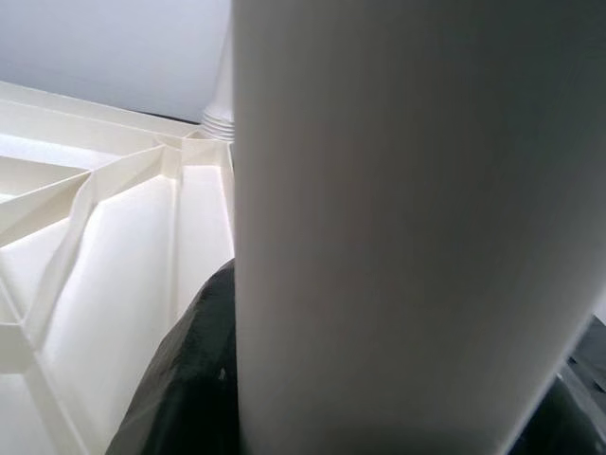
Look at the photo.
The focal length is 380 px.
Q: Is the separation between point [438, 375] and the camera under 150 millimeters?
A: yes
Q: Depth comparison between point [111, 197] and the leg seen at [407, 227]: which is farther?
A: point [111, 197]
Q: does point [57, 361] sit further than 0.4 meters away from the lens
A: no
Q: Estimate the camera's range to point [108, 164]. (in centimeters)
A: 40.6 centimeters
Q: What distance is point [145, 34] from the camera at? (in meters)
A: 0.446 meters
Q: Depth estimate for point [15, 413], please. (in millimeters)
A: 177 millimeters
